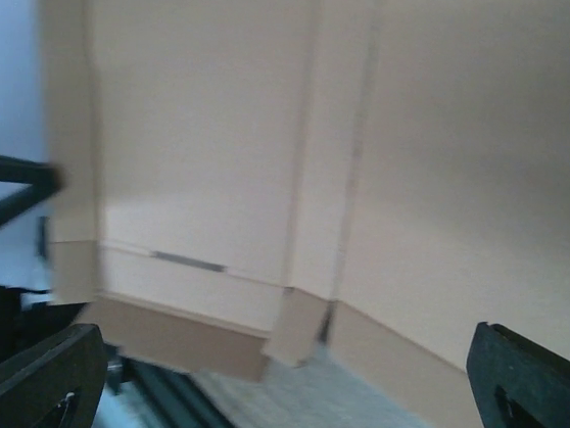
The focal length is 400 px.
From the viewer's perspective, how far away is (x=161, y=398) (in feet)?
1.15

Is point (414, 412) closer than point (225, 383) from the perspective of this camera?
Yes

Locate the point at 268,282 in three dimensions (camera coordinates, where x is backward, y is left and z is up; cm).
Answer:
(-23.7, 1.0, -4.0)

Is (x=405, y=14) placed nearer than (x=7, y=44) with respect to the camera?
Yes

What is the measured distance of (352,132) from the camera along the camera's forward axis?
210 millimetres

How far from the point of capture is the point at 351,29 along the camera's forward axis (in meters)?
0.21

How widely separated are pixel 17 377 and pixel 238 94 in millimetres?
174

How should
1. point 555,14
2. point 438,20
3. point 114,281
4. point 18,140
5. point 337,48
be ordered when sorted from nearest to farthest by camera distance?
1. point 555,14
2. point 438,20
3. point 337,48
4. point 114,281
5. point 18,140

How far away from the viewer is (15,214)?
0.750ft

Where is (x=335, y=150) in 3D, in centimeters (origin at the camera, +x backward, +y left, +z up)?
(-21.4, -2.7, 3.4)

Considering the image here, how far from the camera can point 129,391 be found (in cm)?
39.8

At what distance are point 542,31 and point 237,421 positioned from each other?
0.925 ft

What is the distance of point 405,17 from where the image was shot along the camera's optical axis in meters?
0.19

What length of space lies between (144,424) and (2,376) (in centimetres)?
35.8

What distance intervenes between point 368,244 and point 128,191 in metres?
0.15

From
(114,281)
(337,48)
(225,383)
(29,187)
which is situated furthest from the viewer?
(225,383)

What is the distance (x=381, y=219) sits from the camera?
200mm

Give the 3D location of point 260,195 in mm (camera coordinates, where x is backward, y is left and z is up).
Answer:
(-226, 14, 11)

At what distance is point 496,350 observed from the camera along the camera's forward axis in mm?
89

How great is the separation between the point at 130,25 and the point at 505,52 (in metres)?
0.20

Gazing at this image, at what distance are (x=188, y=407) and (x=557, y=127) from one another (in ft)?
1.02

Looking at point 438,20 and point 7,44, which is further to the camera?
point 7,44

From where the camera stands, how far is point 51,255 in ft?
0.85
